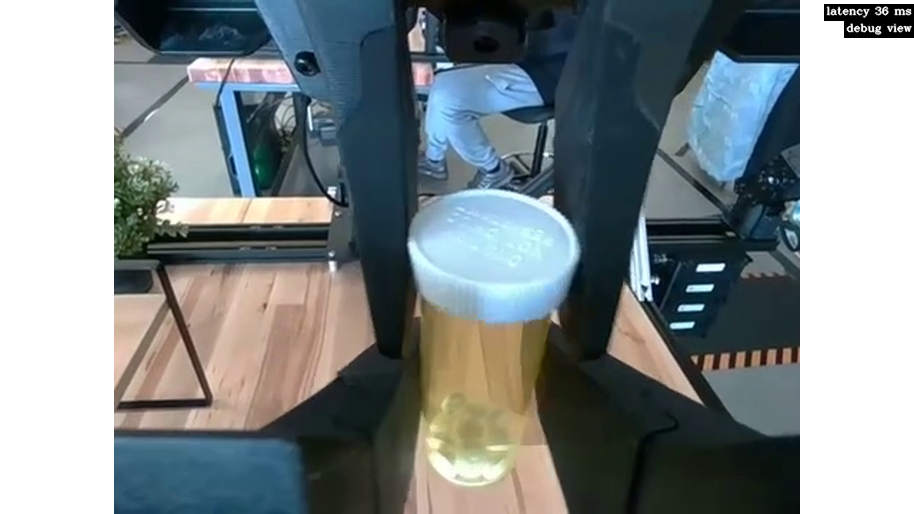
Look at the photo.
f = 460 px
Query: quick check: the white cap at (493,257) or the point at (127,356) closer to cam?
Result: the white cap at (493,257)
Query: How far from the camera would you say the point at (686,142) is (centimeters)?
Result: 302.9 centimeters
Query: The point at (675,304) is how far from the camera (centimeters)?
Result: 76.0 centimeters
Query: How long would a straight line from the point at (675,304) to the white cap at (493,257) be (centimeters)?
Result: 76.9 centimeters
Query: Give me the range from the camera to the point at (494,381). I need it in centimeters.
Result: 8.7 centimeters
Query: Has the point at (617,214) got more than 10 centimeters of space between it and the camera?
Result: no
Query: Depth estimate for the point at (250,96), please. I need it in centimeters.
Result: 163.6 centimeters
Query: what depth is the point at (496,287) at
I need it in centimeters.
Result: 7.3 centimeters
